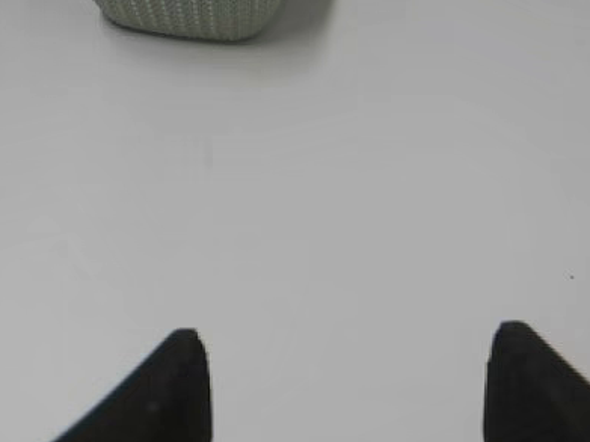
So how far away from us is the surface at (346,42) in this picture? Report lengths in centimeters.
51.3 centimeters.
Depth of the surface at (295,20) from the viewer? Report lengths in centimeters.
52.5 centimeters.
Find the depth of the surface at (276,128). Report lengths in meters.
0.461 meters.
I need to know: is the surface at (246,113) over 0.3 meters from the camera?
Yes.
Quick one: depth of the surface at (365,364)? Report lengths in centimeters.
36.4 centimeters.
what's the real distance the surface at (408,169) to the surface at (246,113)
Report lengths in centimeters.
10.8 centimeters.
